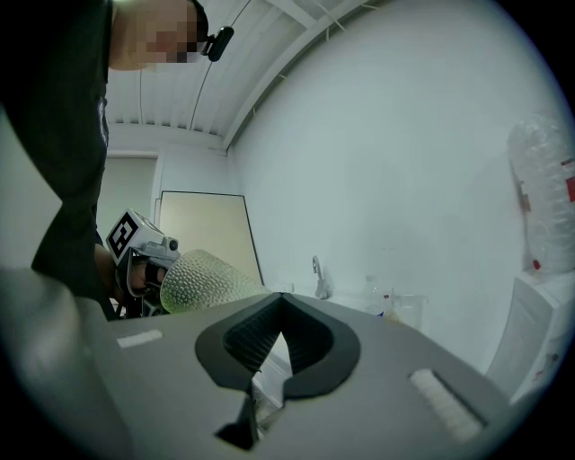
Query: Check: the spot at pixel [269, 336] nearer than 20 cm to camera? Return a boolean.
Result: true
